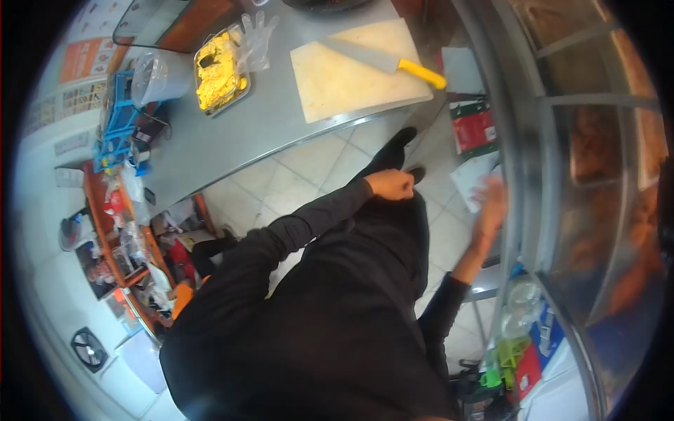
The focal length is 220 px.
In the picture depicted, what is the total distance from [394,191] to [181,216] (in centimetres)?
201.9

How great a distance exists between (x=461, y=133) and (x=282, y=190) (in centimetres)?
128.0

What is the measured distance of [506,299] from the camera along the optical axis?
0.561 metres

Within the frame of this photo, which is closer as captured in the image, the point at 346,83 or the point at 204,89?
the point at 346,83

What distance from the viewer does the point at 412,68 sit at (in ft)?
1.399

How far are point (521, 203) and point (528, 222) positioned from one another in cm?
6.0

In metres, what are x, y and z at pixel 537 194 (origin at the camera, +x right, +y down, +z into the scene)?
(0.485, -0.043, 0.380)

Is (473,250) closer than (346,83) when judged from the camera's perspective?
Yes

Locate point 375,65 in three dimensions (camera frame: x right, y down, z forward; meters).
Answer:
(0.079, -0.377, 0.464)

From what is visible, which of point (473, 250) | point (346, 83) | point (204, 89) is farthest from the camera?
point (204, 89)

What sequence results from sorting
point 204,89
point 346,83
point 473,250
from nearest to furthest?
point 473,250, point 346,83, point 204,89

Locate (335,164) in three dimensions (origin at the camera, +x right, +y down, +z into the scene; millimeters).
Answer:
(-67, -330, 1498)

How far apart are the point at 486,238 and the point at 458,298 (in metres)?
0.142

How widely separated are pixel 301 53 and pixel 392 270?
0.613 metres

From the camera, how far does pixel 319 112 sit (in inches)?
21.45

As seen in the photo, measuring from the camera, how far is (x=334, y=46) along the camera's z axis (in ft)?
1.542

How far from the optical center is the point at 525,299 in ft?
1.617

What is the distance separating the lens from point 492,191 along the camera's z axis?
35.7 centimetres

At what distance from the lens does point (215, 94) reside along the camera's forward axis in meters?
0.558

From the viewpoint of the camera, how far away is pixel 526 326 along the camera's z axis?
50.0cm

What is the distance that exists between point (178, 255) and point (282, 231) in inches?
72.45

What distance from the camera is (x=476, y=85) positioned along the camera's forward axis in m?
0.790
